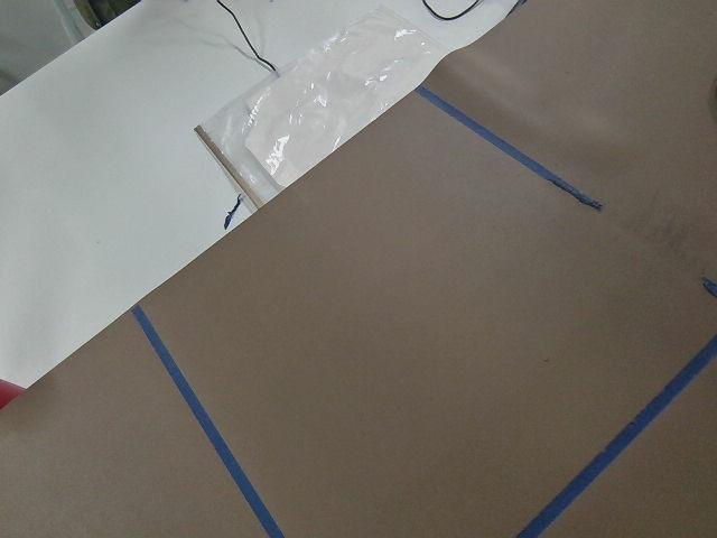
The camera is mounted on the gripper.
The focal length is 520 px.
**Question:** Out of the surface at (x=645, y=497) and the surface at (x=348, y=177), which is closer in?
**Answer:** the surface at (x=645, y=497)

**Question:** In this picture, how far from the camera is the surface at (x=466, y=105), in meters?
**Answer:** roughly 0.586 metres

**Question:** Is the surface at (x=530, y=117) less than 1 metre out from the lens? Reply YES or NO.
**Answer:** YES

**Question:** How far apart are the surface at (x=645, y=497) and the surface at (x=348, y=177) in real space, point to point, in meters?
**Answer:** roughly 0.398 metres

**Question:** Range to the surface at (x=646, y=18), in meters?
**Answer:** roughly 0.591 metres

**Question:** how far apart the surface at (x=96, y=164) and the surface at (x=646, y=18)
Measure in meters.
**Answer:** roughly 0.788 metres

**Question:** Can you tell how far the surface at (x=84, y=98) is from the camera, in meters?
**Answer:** roughly 0.908 metres

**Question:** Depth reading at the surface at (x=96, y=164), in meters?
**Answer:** roughly 0.824 metres

